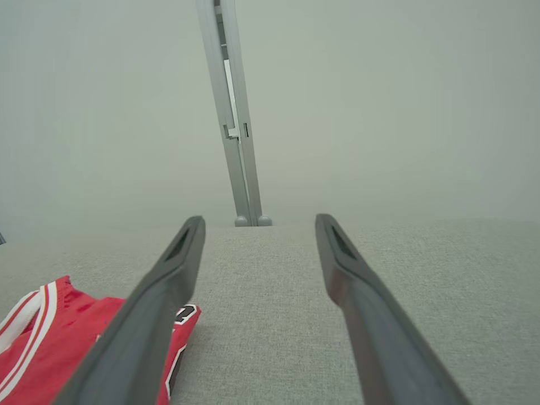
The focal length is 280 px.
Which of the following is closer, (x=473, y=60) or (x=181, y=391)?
(x=181, y=391)

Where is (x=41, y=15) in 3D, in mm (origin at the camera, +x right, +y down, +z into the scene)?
(-568, -467, 632)

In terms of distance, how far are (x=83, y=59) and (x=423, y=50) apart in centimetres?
79.4

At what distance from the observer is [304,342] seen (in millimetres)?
259

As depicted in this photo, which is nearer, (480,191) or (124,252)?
(124,252)

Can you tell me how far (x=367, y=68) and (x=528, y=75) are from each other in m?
0.321

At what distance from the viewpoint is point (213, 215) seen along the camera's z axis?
818 millimetres

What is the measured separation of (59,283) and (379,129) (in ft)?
2.175

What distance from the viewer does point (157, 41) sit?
0.633 m

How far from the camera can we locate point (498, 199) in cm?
69.4

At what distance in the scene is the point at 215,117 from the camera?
2.278 ft

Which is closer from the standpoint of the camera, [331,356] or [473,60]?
[331,356]

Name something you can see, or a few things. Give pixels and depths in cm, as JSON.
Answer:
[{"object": "jersey", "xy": [59, 338], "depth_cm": 23.7}]

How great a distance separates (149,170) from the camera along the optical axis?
78.1 cm

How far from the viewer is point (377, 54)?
1.952 ft

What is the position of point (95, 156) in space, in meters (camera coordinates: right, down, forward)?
(-0.513, -0.135, 0.783)

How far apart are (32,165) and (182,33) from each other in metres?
0.651

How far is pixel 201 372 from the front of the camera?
0.240m
